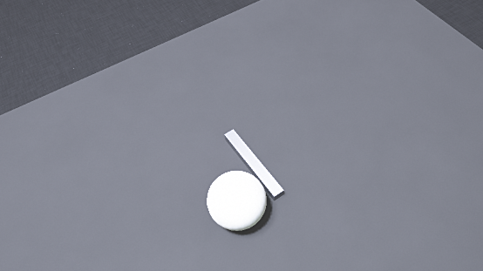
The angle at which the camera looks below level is 56 degrees.
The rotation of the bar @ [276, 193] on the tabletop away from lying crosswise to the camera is 56 degrees.
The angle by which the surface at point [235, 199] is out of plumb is 68 degrees.
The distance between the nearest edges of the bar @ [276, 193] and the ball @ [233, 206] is 0.8 cm.
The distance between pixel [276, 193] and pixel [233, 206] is 4.6 cm.
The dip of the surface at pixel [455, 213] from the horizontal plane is 0 degrees.
